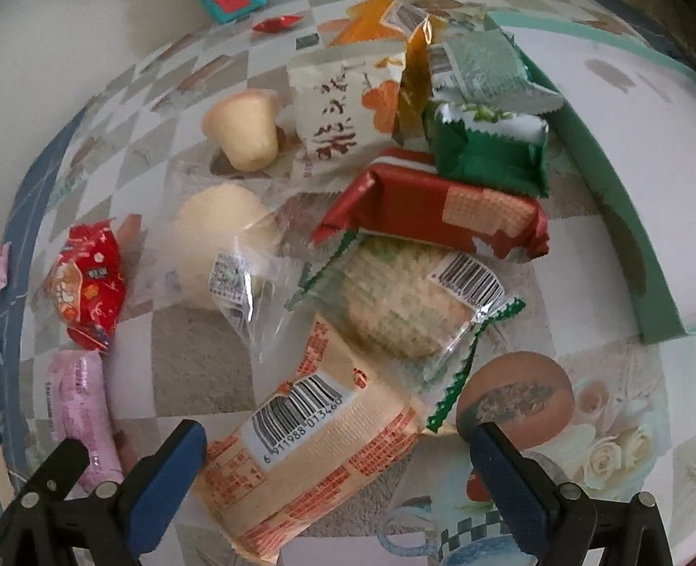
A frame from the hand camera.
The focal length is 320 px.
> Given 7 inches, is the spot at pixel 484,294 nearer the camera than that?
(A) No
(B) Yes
(B) Yes
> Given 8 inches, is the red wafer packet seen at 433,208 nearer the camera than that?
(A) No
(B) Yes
(B) Yes
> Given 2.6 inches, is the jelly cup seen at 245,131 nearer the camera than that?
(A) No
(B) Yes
(A) No
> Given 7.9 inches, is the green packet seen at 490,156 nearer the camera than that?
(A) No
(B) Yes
(B) Yes
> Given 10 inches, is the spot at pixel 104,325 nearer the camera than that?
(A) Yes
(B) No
(A) Yes
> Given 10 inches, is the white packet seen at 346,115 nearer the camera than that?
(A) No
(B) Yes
(B) Yes
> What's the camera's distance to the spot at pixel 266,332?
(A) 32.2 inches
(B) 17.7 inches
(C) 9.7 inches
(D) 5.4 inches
(D) 5.4 inches
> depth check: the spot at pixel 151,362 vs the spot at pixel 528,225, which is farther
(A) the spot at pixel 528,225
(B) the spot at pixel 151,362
(B) the spot at pixel 151,362
